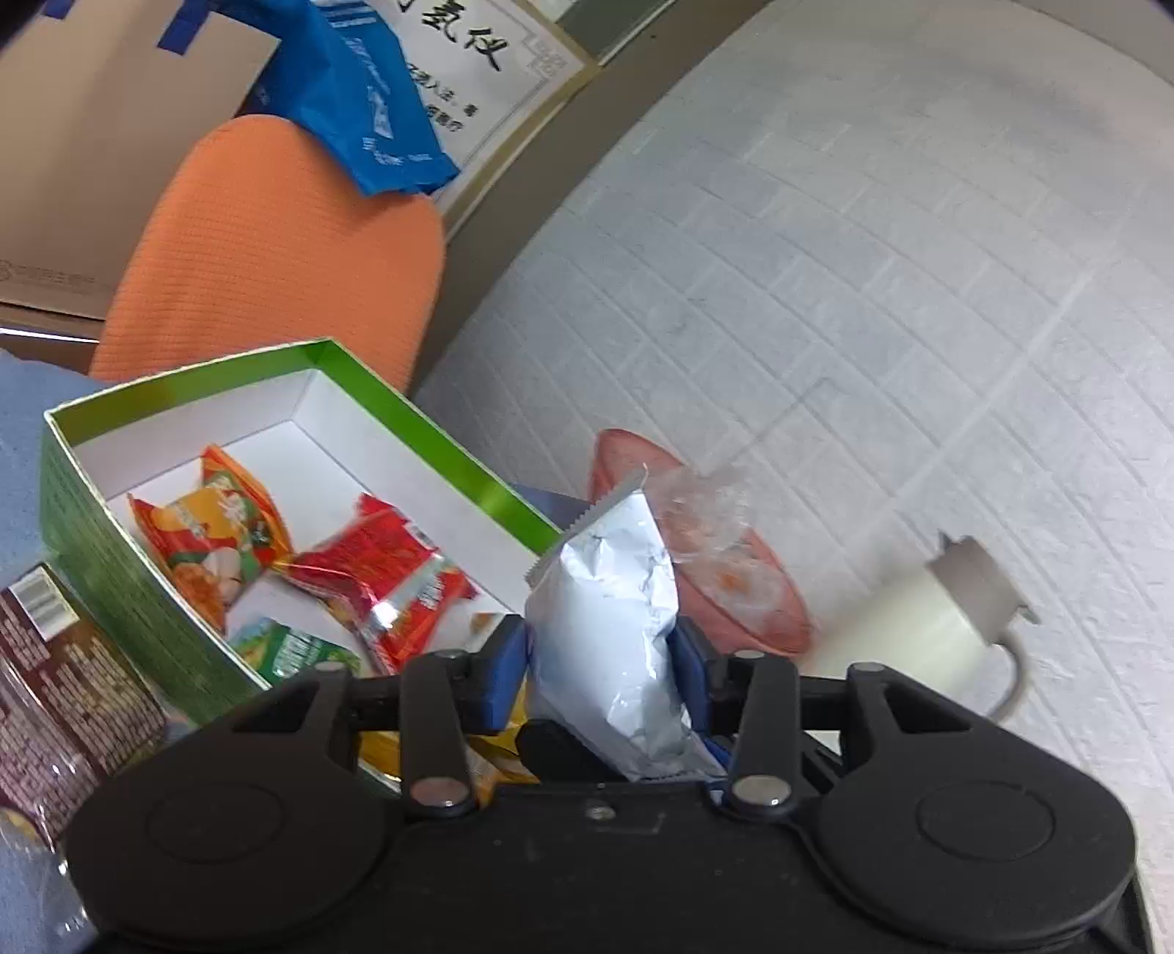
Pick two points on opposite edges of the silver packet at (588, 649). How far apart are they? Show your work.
True span ≈ 3.5 cm
Edges: (531, 664), (672, 629)
Span in pixels = sqrt((672 - 531)^2 + (664 - 629)^2) = 145 px
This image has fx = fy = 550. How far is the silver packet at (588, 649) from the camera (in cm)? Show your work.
Distance from the camera = focal length * true span / span in pixels = 550 * 3.5 / 145 = 13.3 cm
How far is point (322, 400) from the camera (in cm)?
31.4
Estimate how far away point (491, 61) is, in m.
0.63
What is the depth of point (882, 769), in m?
0.06
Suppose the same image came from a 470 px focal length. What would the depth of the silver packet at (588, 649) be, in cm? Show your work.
Distance from the camera = focal length * true span / span in pixels = 470 * 3.5 / 145 = 11.3 cm
